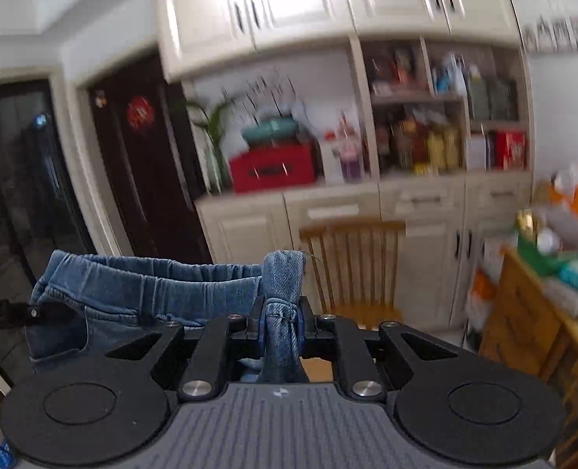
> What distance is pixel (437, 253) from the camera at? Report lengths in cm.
about 140.9 cm
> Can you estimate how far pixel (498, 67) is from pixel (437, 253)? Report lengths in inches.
about 44.6 in
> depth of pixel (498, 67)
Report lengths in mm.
about 1066 mm
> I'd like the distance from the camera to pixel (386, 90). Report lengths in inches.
about 47.5 in
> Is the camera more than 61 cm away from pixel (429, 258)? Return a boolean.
true
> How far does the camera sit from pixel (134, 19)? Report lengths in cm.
about 142.3 cm
